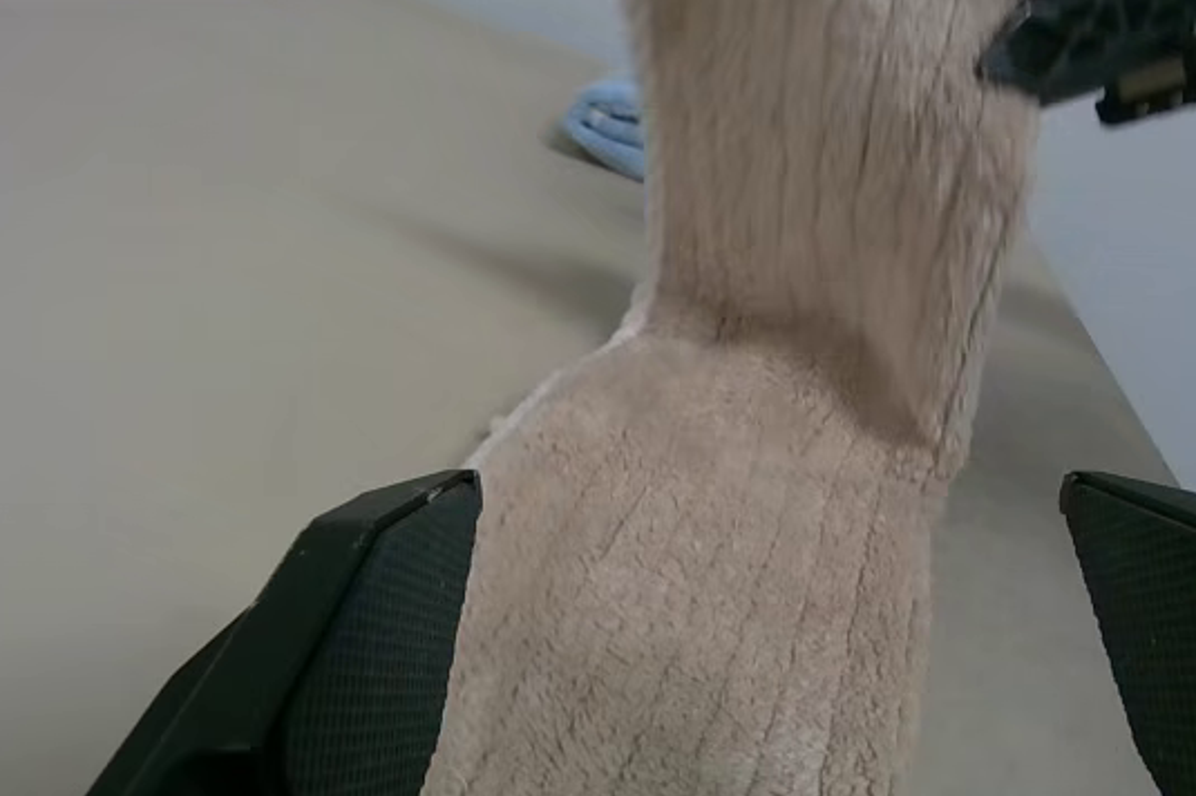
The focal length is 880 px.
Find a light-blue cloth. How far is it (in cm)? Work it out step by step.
Location: (602, 121)
Edges: (600, 82), (606, 166)
Apparent size = √((606 - 600)² + (166 - 82)²) = 84 px
Physical size ≈ 4.3 cm
Depth = focal length · physical size / apparent size = 880 · 4.3 / 84 = 45.0 cm
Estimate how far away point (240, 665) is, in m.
0.06
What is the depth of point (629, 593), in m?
0.18
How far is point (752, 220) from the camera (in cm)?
26.7
